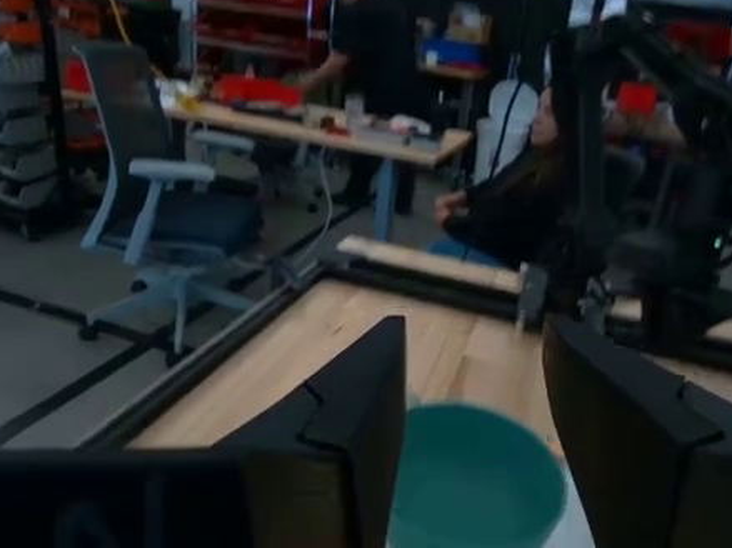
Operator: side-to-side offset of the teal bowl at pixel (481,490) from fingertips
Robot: Right 3.1cm.
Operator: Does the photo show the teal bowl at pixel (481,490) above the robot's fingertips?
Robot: No.
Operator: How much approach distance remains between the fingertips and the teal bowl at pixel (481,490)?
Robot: About 26.2cm.
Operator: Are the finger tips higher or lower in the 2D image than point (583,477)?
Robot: Higher.
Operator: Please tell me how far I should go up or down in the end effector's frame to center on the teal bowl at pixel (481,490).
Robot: Down 28.7cm.
